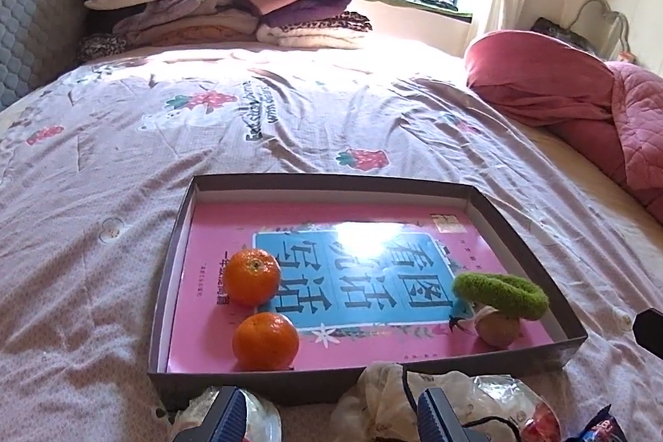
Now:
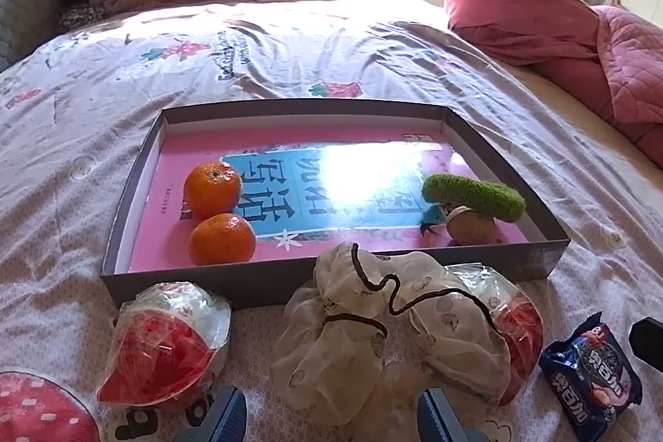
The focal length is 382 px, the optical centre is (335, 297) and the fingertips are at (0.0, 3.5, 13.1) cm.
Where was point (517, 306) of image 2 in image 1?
[540, 418]
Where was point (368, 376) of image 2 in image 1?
out of view
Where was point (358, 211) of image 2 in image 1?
[391, 305]
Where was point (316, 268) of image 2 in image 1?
[362, 380]
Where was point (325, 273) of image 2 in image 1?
[373, 389]
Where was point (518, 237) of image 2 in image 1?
[541, 335]
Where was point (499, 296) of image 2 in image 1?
[525, 409]
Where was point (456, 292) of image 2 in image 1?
[494, 420]
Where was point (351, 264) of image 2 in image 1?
[403, 393]
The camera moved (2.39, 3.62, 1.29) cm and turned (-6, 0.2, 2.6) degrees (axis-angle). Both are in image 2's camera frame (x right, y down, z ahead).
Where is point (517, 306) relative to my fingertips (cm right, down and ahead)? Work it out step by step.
Match in image 1: (540, 418)
Lens distortion: too large to triangulate
Depth by eye ≈ 16.8 cm
Right of the camera ≈ 8.7 cm
Down from the camera ≈ 0.4 cm
Offset = (right, down, depth) − fingertips = (8.7, 0.4, 16.8) − (0.0, 3.5, 13.1) = (8.7, -3.1, 3.7) cm
Would closing now pinch that exact spot? no
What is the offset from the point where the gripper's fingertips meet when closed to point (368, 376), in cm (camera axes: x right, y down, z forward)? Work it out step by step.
Match in image 1: out of view, so can't triangulate
Depth by eye ≈ 13.5 cm
Right of the camera = (x − centre x) × depth / focal length = (368 − 335) × 13.5 / 382 = 1.2 cm
Down from the camera = (y − centre y) × depth / focal length = (376 − 297) × 13.5 / 382 = 2.8 cm
Offset = (right, down, depth) − fingertips = (1.2, 2.8, 13.5) − (0.0, 3.5, 13.1) = (1.2, -0.7, 0.4) cm
Would closing now pinch that exact spot? maybe
